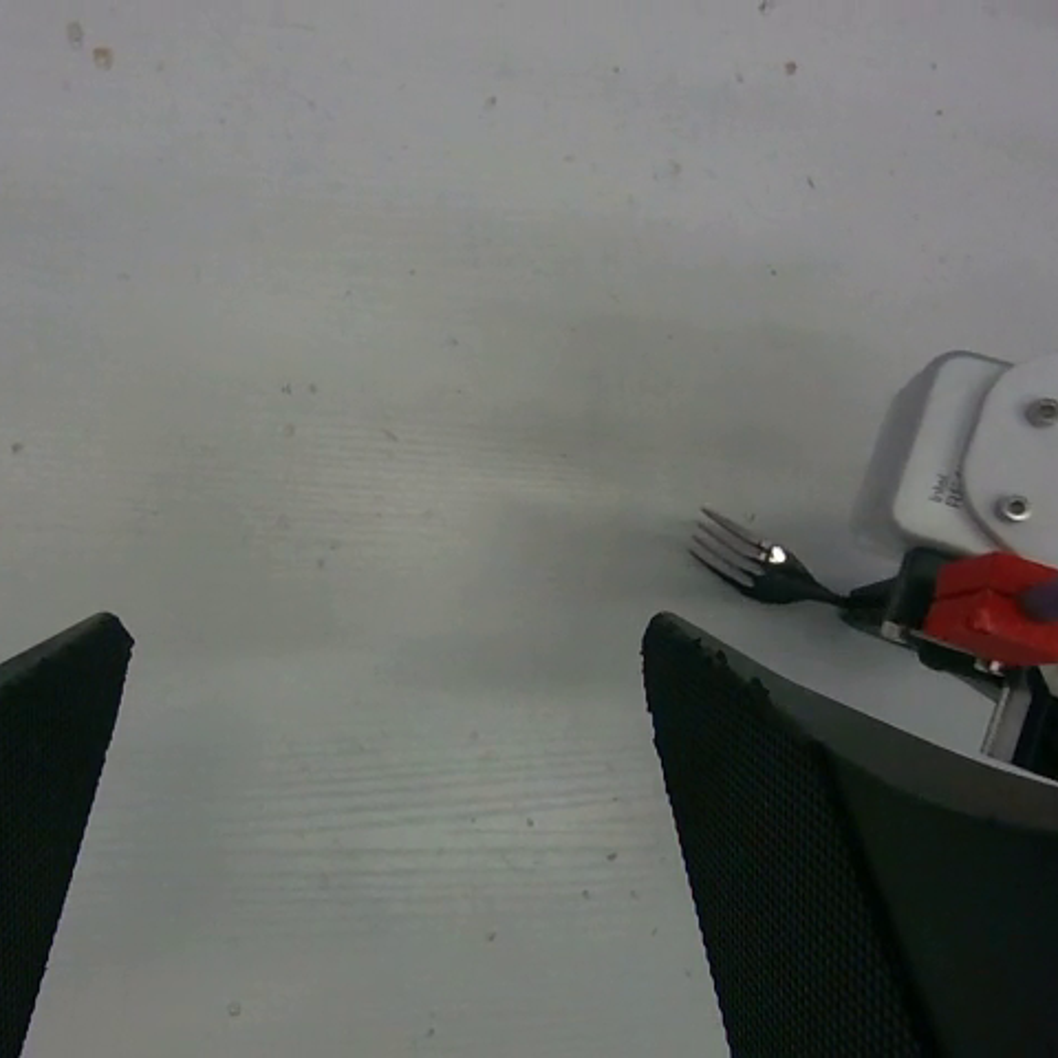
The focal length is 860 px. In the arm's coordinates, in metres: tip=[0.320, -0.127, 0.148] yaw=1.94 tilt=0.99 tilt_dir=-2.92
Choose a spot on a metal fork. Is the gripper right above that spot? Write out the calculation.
Metal fork: at (752, 563)
Going straight down, the gripper lands at: (302, 664)
Offset right in the picture ≈ 0.163 m
Offset up in the picture ≈ 0.037 m
Picture right, in the arm's axes = (cos(yaw), sin(yaw)) = (cos(1.94), sin(1.94)) = (-0.361, 0.933)
Picture up, in the arm's axes = (-sin(yaw), cos(yaw)) = (-0.933, -0.361)
Move = offset right × picture right + offset up × picture up = 0.163 × (-0.361, 0.933) + 0.037 × (-0.933, -0.361) = (-0.093, 0.139) m
Target = tip + move = (0.320, -0.127) + (-0.093, 0.139) = (0.227, 0.012) m
Length of the move = √((-0.093)² + 0.139²) = 0.167 m
Lined up (within 0.02 m)? 0.167 ≥ 0.02, so no
